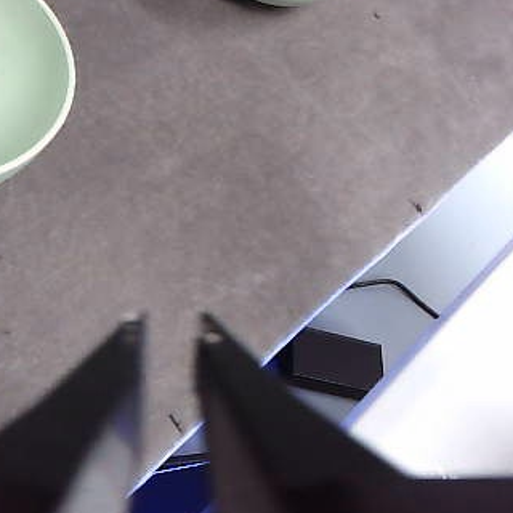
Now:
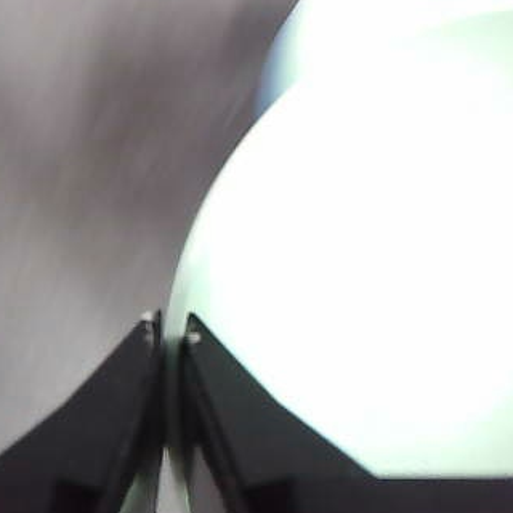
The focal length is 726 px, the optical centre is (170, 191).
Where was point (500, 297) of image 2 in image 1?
out of view
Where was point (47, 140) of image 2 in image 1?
out of view
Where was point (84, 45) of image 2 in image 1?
out of view
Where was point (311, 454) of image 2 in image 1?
on the gripper
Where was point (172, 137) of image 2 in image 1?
out of view
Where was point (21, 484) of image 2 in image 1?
on the gripper
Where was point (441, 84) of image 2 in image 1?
out of view
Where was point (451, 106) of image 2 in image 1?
out of view
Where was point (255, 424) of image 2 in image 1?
on the gripper
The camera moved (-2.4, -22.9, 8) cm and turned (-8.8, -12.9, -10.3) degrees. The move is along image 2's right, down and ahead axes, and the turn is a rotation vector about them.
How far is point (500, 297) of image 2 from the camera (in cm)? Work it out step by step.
Same point in image 1: out of view, so can't triangulate
Depth: about 15.8 cm
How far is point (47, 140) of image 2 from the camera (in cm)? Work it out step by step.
Same point in image 1: out of view, so can't triangulate
Depth: about 32.1 cm
